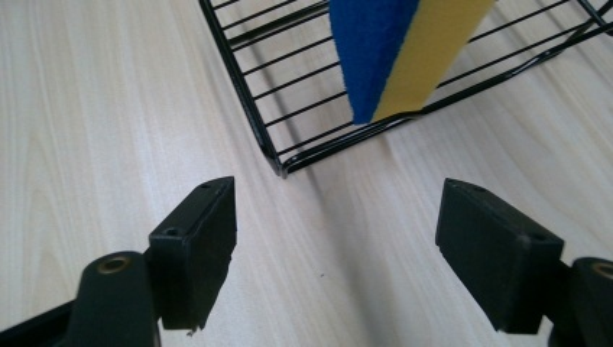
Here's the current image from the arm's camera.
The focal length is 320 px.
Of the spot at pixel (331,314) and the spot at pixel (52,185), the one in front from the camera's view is the spot at pixel (331,314).
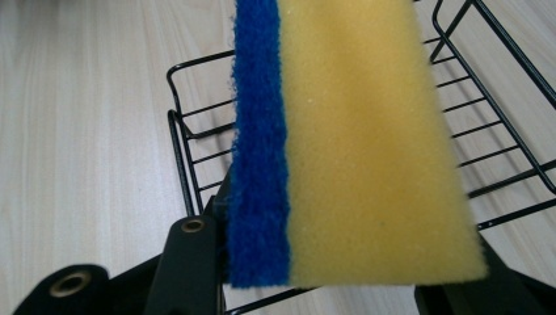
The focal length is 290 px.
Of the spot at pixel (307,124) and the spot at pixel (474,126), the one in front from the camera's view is the spot at pixel (307,124).
